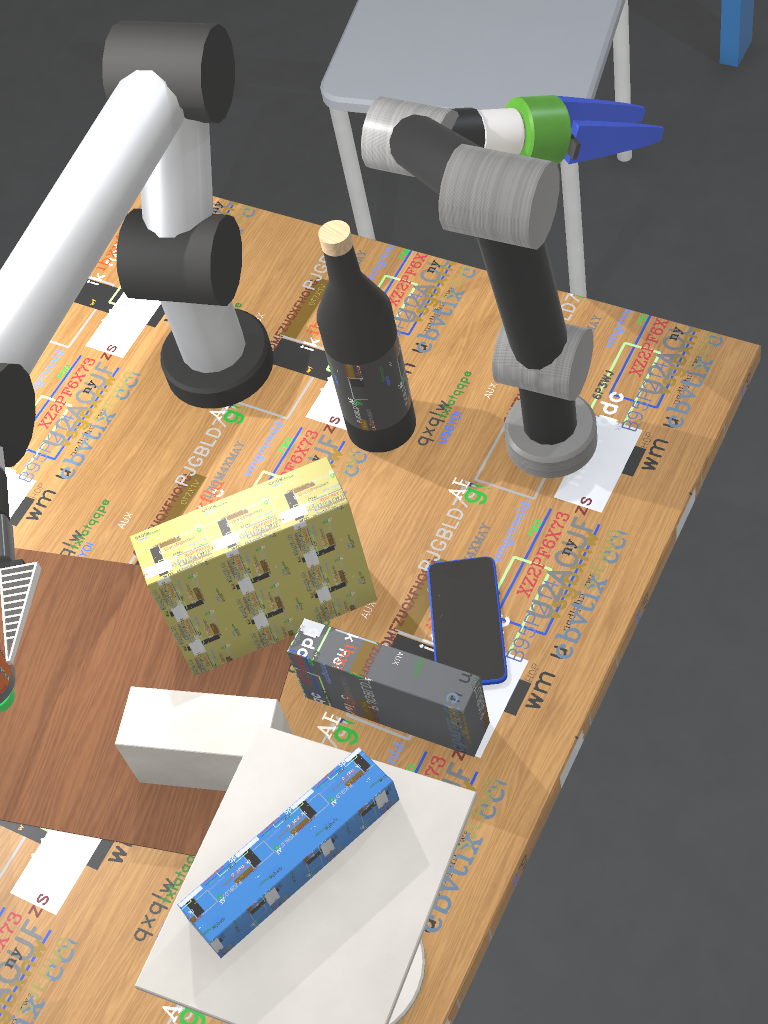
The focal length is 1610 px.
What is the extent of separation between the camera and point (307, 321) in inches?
72.72

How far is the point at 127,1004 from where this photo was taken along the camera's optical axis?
143.1cm

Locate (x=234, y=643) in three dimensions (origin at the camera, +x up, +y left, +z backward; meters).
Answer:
(-0.130, 0.147, -1.587)

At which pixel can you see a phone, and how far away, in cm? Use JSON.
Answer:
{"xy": [468, 617], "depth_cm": 159.0}

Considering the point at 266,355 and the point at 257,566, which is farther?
the point at 266,355

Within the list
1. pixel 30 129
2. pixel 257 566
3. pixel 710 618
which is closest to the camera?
pixel 257 566

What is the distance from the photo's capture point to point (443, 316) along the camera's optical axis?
182.1cm

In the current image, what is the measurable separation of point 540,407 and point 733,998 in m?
0.984

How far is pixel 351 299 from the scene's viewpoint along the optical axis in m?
1.551

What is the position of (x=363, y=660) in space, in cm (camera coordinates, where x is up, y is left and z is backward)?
(-13.7, 1.9, -148.1)

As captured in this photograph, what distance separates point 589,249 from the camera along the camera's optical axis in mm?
2929

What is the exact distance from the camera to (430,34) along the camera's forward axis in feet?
8.609

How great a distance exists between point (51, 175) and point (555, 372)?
1.976 meters

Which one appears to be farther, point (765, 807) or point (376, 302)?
point (765, 807)

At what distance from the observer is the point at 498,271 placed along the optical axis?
1394 mm

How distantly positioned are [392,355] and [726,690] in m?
1.025

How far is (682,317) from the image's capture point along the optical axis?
2811mm

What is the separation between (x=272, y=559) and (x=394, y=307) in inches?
17.81
